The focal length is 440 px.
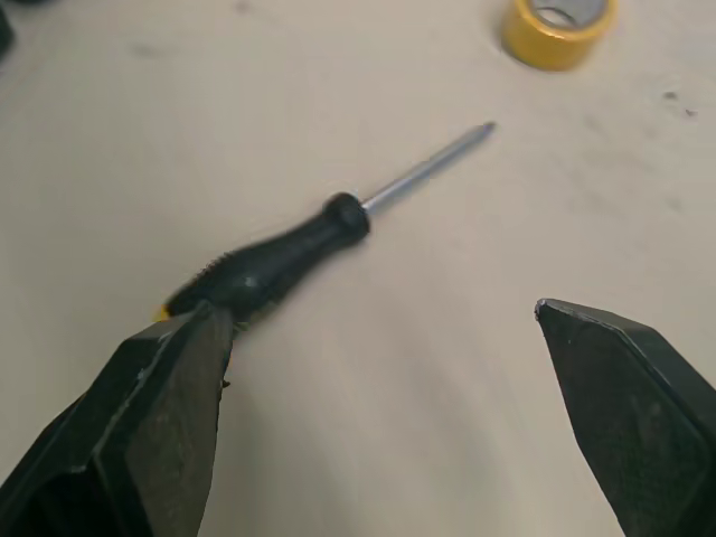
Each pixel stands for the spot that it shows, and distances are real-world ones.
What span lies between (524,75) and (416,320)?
4.68 inches

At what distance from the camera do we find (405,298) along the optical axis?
0.491ft

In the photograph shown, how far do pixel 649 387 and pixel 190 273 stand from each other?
136 millimetres

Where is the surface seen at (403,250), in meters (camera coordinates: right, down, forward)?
(0.017, -0.008, 0.156)

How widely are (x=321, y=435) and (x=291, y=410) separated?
12 millimetres

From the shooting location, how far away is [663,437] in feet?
0.20

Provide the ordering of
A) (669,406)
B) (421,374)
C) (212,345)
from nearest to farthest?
(669,406) < (212,345) < (421,374)

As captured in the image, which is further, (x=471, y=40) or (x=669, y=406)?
(x=471, y=40)

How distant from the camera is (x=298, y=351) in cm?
14.5

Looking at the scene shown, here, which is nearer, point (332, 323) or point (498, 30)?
point (332, 323)

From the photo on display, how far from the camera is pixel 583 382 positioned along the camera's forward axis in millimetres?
82

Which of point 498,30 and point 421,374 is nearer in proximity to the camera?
point 421,374

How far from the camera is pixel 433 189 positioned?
0.540 feet

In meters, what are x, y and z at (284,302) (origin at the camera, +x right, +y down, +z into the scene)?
(-0.024, 0.010, 0.151)

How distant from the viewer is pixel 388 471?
12.8cm

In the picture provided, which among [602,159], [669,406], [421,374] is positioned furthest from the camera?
[602,159]

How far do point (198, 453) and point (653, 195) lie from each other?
0.589 ft

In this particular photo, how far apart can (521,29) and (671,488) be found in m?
0.18

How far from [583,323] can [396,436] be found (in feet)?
0.24

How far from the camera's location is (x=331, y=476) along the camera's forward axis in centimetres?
12.9

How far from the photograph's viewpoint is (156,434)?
0.06 m

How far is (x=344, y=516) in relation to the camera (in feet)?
0.41

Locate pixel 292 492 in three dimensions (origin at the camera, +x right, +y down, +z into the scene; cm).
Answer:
(-1.8, 6.4, 12.6)
